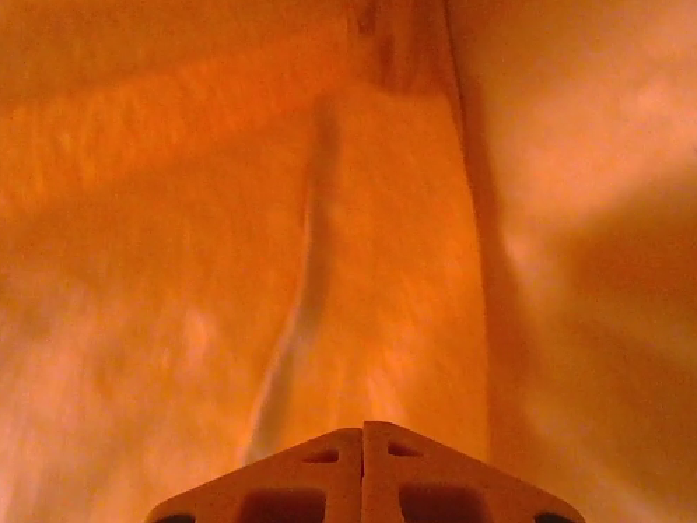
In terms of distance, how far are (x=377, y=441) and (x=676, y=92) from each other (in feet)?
0.334

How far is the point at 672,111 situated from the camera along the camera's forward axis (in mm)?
121

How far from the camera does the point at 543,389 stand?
0.156m

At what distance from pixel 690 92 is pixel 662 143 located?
0.012 metres

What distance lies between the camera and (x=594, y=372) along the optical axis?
139 millimetres

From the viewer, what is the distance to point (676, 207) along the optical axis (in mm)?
119

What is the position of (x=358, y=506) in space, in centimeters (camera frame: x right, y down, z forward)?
(0.1, 2.8, 6.4)

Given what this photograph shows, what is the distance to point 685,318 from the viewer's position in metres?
0.115

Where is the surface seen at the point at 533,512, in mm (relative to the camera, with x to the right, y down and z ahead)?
(21, 29, 62)

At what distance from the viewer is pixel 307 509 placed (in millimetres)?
69

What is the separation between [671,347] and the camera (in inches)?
4.66

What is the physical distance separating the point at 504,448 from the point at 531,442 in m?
0.012

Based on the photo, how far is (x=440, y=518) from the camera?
0.228 feet

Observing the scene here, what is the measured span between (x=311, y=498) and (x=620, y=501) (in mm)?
97

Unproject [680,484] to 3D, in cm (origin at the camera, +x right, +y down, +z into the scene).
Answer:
(7.0, 4.7, 11.4)

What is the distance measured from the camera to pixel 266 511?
68 millimetres

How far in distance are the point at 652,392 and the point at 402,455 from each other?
0.075 meters
